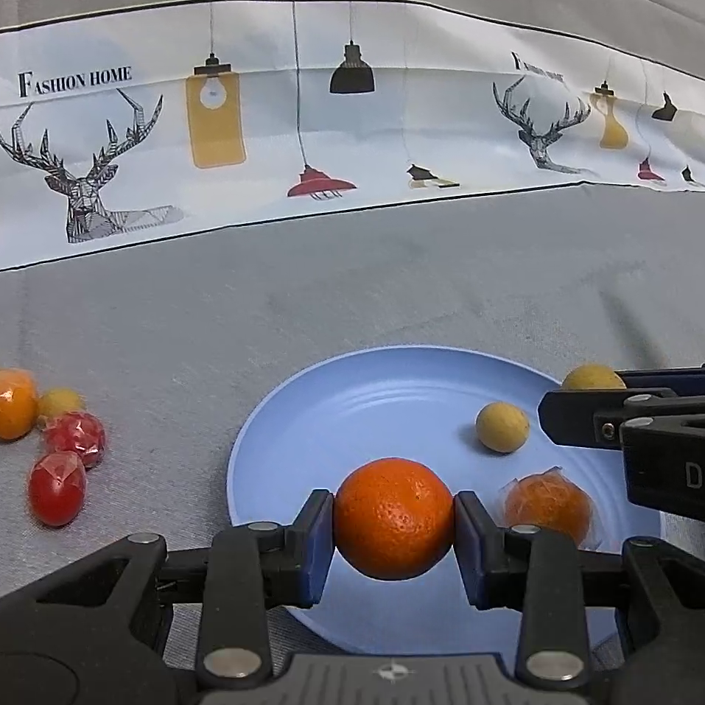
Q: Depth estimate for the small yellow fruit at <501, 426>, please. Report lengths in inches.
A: 11.0
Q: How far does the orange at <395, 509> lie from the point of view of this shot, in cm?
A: 13.7
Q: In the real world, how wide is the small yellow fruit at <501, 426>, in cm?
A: 2.8
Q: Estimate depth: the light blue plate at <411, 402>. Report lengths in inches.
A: 12.1
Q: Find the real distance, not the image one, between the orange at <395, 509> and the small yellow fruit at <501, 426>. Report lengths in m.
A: 0.152
